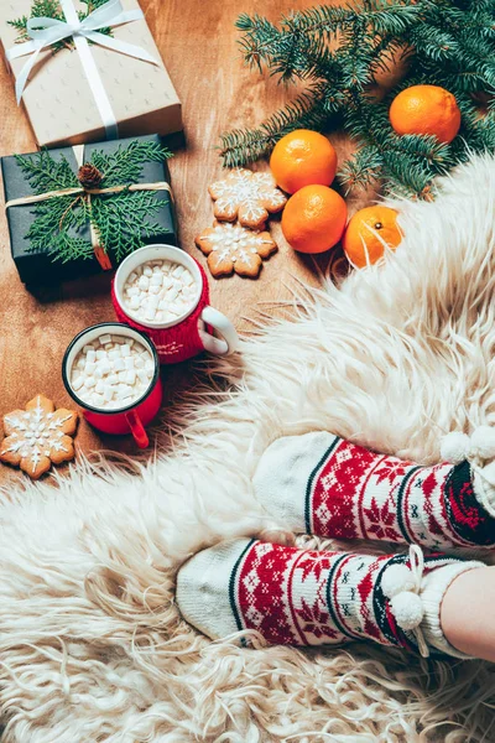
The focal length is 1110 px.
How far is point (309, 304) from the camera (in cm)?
101.4
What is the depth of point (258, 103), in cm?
106.7
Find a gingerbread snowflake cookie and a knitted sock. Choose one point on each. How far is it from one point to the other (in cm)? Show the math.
Gingerbread snowflake cookie: at (235, 249), depth ~ 102.1 cm
Knitted sock: at (318, 596), depth ~ 91.1 cm
Gap across the image ~ 30.4 cm
Depth gap = 102.1 - 91.1 = 11.0 cm
Distance = sqrt(gap across the image**2 + depth gap**2) = sqrt(30.4**2 + 11.0**2) = 32.3 cm
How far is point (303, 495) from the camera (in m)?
0.95
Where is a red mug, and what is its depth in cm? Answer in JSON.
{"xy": [186, 325], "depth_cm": 93.3}
